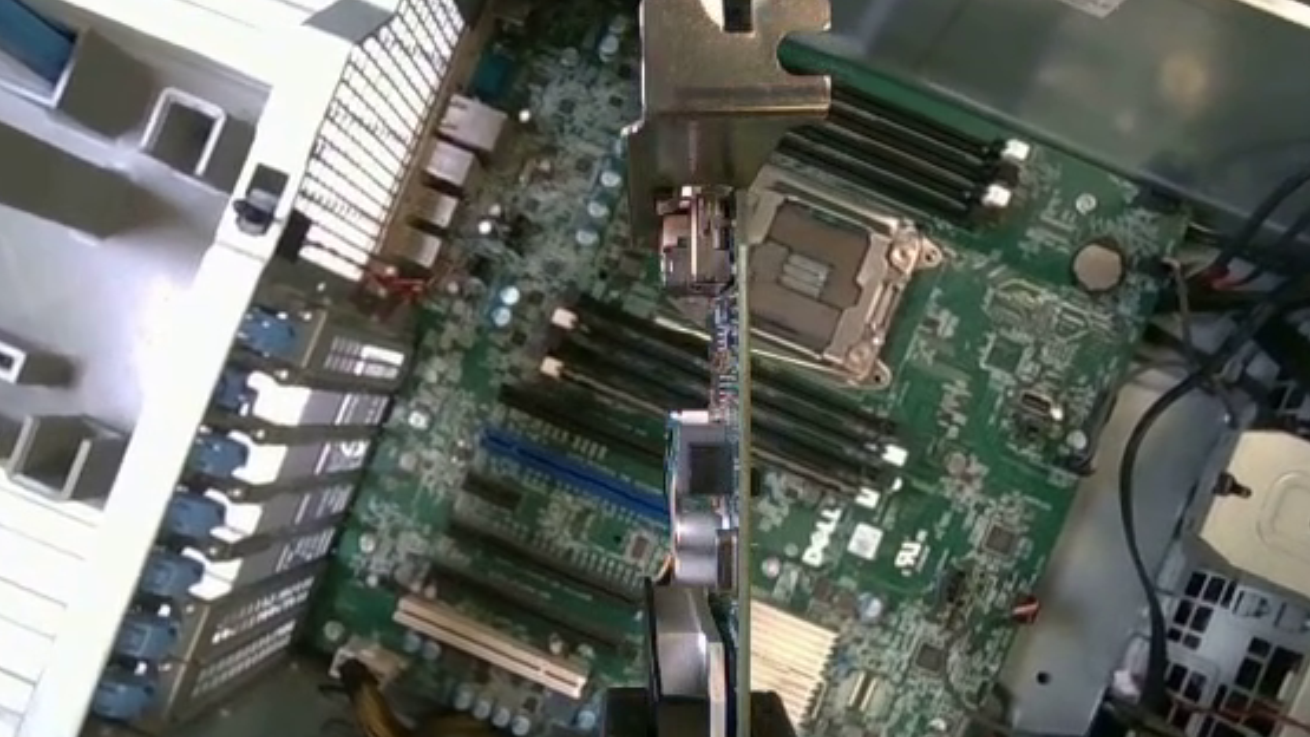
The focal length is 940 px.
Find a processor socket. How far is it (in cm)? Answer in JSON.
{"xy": [832, 258], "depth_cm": 39.4}
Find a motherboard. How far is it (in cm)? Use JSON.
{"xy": [952, 287], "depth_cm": 39.5}
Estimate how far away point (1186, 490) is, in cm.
40.6
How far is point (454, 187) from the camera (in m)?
0.379
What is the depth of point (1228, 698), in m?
0.344
